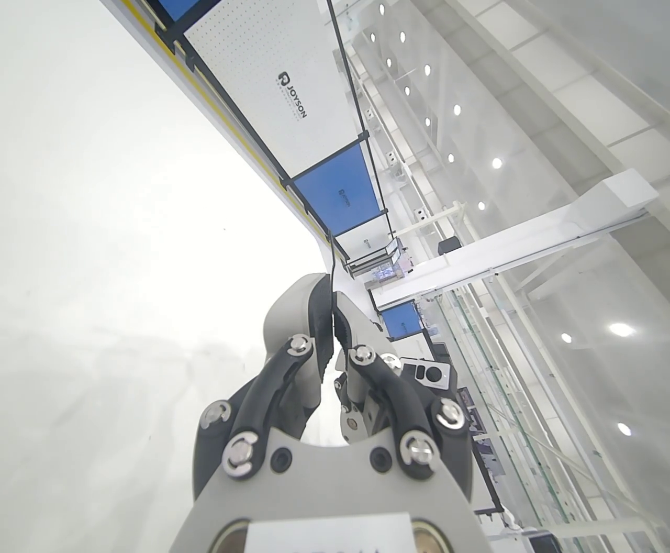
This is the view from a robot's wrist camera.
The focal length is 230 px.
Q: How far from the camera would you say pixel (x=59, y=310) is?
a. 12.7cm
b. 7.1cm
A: a
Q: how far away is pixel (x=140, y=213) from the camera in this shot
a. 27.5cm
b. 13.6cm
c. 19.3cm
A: c
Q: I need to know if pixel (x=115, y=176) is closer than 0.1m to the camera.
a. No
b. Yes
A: a
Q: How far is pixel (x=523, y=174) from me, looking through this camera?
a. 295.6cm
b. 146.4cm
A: a
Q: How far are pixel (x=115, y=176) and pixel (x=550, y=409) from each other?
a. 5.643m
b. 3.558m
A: a
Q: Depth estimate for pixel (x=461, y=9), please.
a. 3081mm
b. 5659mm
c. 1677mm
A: a
